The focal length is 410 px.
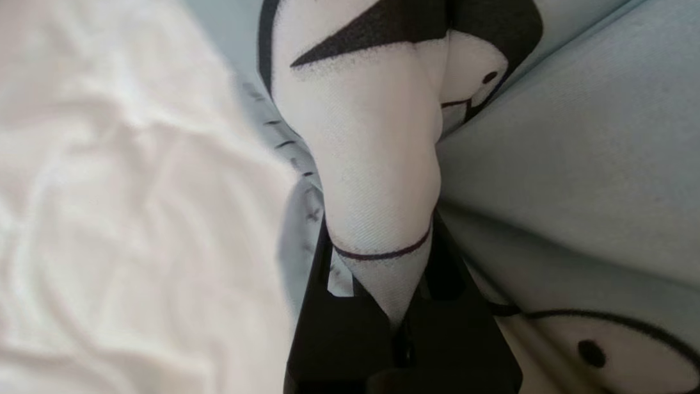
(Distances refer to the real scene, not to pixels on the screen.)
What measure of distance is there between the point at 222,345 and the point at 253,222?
8.9cm

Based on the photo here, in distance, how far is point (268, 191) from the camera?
29.9cm

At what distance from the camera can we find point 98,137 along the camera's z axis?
1.098ft

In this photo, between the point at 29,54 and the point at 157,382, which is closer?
the point at 157,382

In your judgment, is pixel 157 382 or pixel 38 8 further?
pixel 38 8

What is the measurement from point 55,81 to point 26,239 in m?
0.136

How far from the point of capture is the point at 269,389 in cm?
28.4

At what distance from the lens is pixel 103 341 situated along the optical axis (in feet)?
1.021

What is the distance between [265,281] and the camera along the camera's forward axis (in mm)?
292

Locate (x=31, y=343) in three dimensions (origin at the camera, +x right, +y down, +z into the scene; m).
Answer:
(-0.252, 0.116, 0.323)

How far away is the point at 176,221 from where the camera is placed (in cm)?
31.1

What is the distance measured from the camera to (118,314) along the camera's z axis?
31.1cm

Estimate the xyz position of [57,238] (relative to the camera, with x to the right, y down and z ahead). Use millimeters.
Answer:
(-237, 33, 330)

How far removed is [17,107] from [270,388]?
1.058 ft

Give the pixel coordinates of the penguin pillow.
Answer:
(377, 150)

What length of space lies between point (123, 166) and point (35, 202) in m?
0.086

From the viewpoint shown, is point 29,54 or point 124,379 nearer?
point 124,379

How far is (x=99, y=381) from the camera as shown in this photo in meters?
0.308
